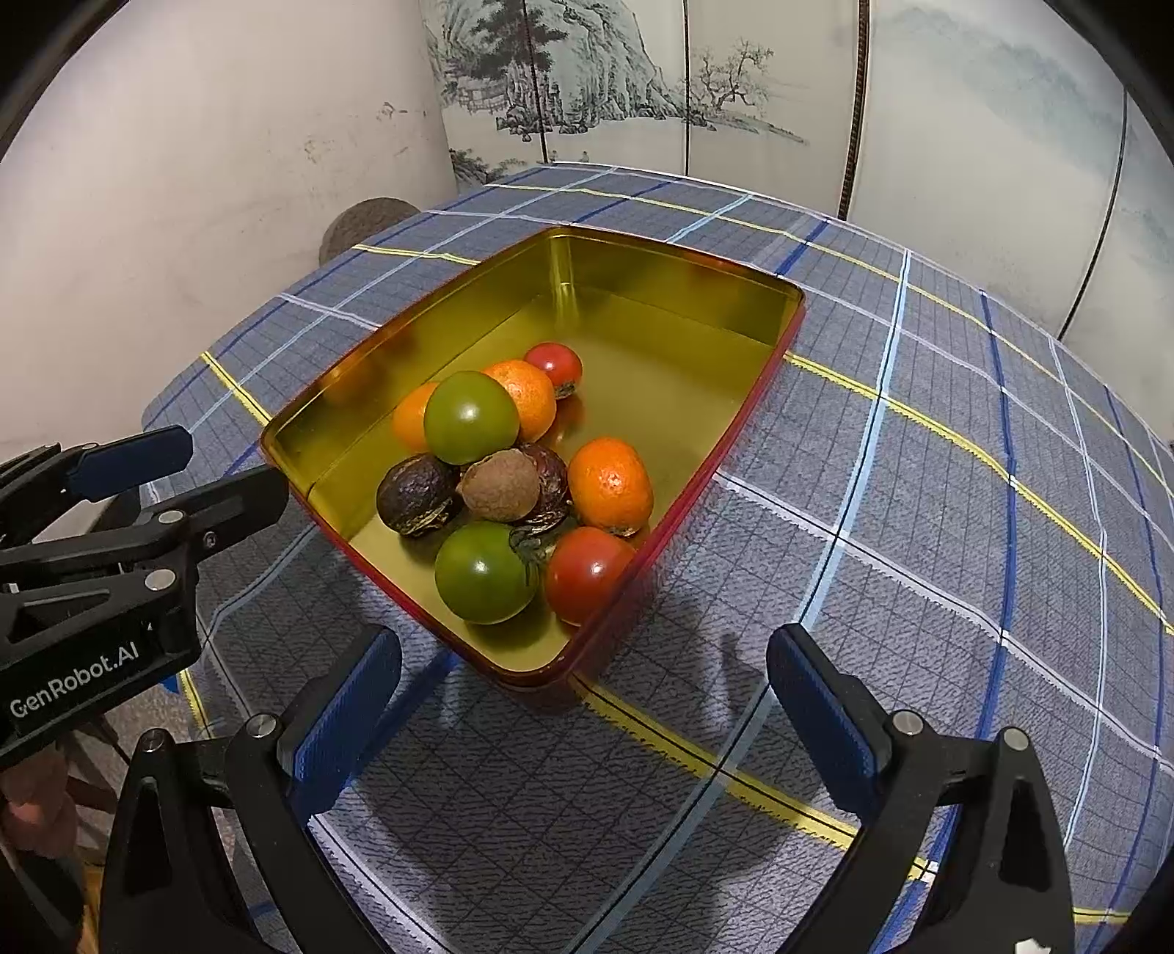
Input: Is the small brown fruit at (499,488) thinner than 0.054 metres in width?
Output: Yes
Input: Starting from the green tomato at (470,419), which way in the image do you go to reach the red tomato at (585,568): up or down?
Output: Down
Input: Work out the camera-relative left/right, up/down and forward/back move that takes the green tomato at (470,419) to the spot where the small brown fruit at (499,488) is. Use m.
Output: Right 0.013 metres / down 0.025 metres / back 0.010 metres
